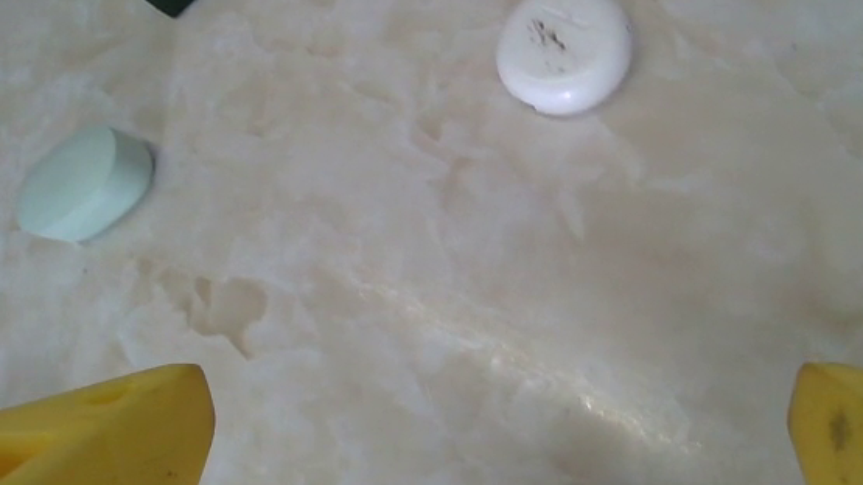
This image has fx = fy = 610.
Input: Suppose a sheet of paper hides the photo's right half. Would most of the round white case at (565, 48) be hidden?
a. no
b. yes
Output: b
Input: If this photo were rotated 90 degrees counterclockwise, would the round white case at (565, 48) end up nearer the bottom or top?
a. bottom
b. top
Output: b
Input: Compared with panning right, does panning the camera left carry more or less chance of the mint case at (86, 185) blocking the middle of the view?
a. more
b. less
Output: a
